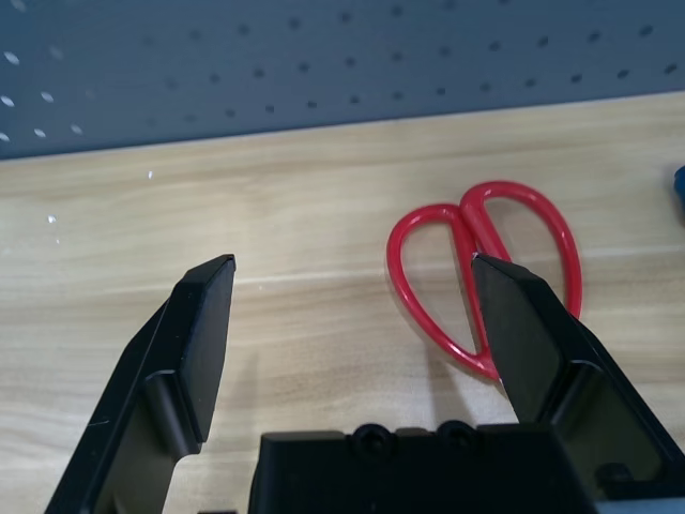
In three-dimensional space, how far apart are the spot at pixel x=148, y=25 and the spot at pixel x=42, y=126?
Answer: My estimate is 11.2 centimeters.
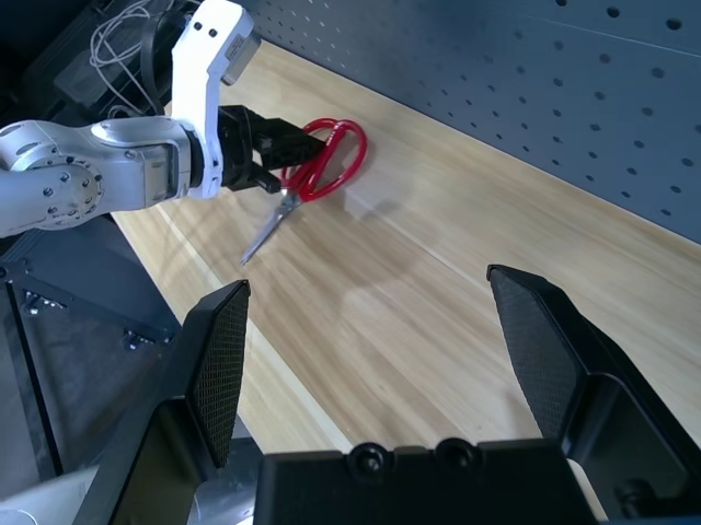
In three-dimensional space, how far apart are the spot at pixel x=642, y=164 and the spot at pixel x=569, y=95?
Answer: My estimate is 5.7 centimeters.
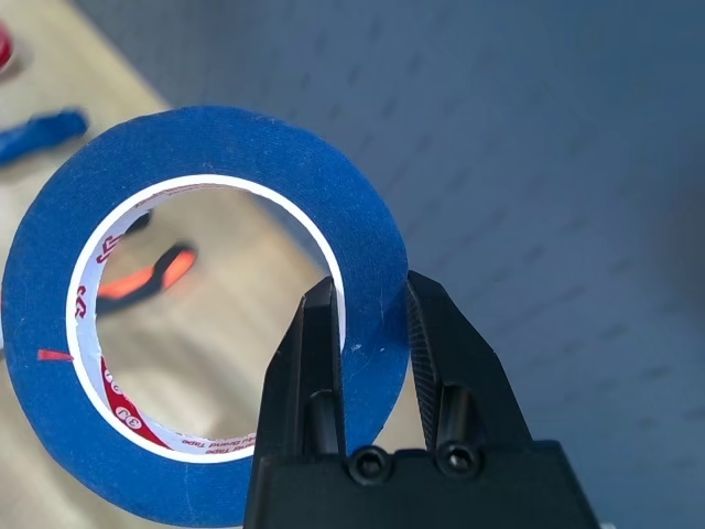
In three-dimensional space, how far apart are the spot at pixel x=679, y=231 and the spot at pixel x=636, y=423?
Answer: My estimate is 11.7 centimeters.
